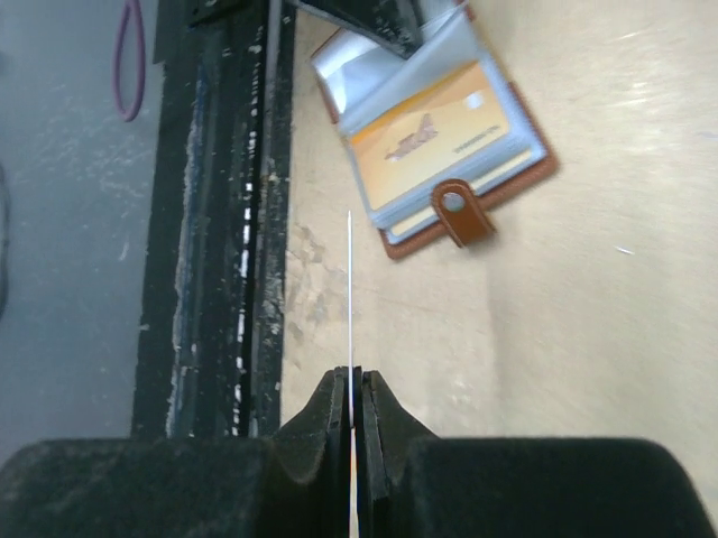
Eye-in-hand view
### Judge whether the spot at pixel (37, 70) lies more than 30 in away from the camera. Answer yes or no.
No

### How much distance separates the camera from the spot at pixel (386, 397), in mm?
112 mm, roughly.

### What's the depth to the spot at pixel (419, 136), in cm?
Close to 27.1 cm.

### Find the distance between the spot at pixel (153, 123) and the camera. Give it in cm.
It's 42.8 cm away.

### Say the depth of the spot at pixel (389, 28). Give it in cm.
Close to 26.6 cm.

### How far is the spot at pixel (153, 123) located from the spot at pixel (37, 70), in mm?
Around 268 mm, point to point.

